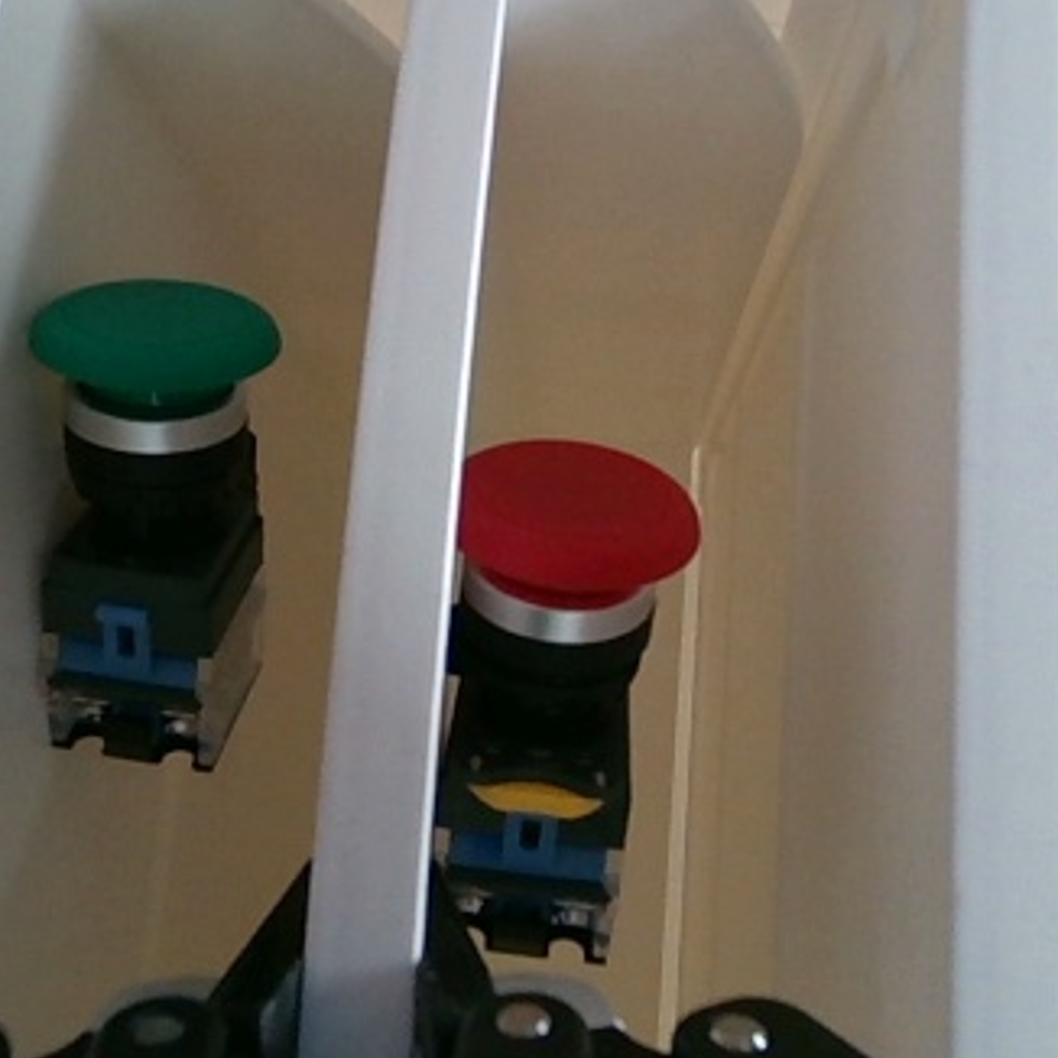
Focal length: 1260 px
For the shortest reach from an image edge to the green button at 157,348, should the arm enter from the left or right edge?
Answer: left
Which has less clearance from the photo's bottom edge, the green button at 157,348 or the red-capped button at 566,520?
Answer: the red-capped button
When the red-capped button at 566,520 is pulled away from the green button at 157,348, which side of the red-capped button at 566,520 goes last, right or left?
Answer: left
Once the picture is rotated 180 degrees, which would have the smaller top-origin y pixel value, the red-capped button at 566,520 or the green button at 157,348?
Answer: the red-capped button
